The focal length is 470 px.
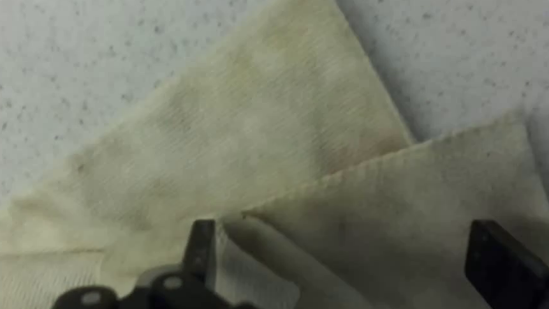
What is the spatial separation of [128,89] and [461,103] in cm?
13.1

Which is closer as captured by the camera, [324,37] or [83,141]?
[324,37]

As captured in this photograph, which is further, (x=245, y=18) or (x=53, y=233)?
(x=53, y=233)

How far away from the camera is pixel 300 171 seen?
18.9 cm

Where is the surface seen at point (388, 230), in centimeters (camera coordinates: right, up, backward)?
(4.5, -3.0, -18.7)

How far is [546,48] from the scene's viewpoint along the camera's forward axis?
173mm

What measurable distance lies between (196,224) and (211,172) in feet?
0.155

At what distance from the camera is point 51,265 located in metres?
0.209

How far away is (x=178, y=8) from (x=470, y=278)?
5.63 inches

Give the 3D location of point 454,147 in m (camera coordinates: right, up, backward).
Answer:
(0.066, 0.002, -0.178)

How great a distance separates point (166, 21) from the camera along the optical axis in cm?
18.2

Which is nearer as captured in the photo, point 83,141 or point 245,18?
point 245,18

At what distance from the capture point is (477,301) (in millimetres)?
189

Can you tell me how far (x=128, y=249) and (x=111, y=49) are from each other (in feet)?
0.280

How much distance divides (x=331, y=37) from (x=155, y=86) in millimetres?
73

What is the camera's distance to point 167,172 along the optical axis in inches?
7.70

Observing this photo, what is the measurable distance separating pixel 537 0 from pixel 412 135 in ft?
0.200

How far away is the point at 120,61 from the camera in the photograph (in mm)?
188

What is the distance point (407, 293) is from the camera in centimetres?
19.3

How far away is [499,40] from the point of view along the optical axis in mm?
174

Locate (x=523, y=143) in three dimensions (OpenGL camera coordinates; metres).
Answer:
(0.090, 0.004, -0.176)
